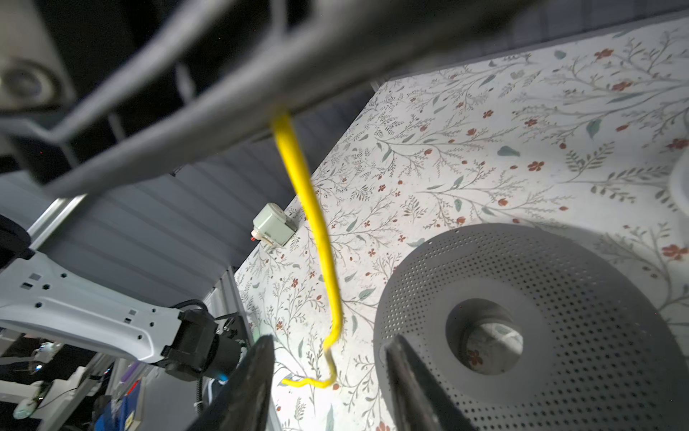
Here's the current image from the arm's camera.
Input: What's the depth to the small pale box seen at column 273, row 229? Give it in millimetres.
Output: 559 mm.
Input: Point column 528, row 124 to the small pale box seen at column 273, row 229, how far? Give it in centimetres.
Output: 49.5 cm.
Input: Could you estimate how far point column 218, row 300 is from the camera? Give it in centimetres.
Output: 65.0 cm.
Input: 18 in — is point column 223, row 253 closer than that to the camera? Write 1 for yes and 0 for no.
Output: 0
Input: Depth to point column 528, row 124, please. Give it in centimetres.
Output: 35.2 cm.
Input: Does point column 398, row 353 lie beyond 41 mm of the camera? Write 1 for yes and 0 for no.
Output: 1
